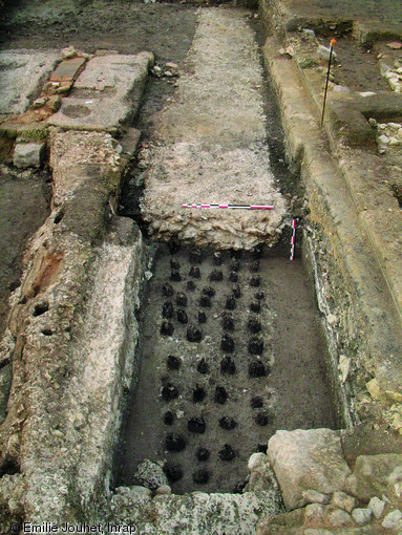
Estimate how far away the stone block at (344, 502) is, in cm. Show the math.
Opposite edges: (332, 495), (354, 506)
Real size ≈ 11.2 cm
Apparent size = √((354 - 332)² + (506 - 495)²) = 25 px
Focal length ≈ 480 px
Distance = focal length · real size / apparent size = 480 · 11.2 / 25 = 215.0 cm
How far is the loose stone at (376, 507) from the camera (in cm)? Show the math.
Opposite edges: (382, 499), (374, 518)
Real size ≈ 8.5 cm
Apparent size = √((382 - 374)² + (518 - 499)²) = 21 px
Distance = focal length · real size / apparent size = 480 · 8.5 / 21 = 194.3 cm
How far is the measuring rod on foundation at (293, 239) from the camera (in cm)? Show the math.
Opposite edges: (294, 218), (291, 260)
Real size ≈ 36.6 cm
Apparent size = √((294 - 291)² + (260 - 218)²) = 42 px
Distance = focal length · real size / apparent size = 480 · 36.6 / 42 = 418.3 cm
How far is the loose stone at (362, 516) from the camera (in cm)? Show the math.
Opposite edges: (351, 516), (371, 516)
Real size ≈ 8.6 cm
Apparent size = 371 - 351 = 20 px
Distance = focal length · real size / apparent size = 480 · 8.6 / 20 = 206.4 cm
